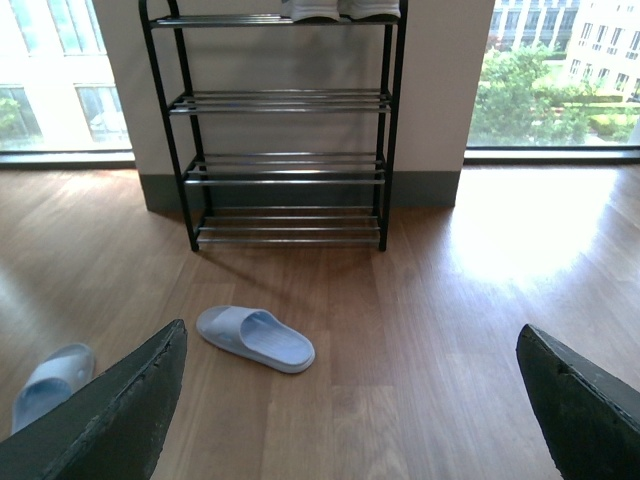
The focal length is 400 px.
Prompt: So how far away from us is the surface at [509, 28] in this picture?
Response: Somewhere near 132.5 cm.

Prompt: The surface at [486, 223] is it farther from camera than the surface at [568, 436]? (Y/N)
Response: Y

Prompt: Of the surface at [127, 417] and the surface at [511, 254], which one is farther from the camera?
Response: The surface at [511, 254] is the more distant one.

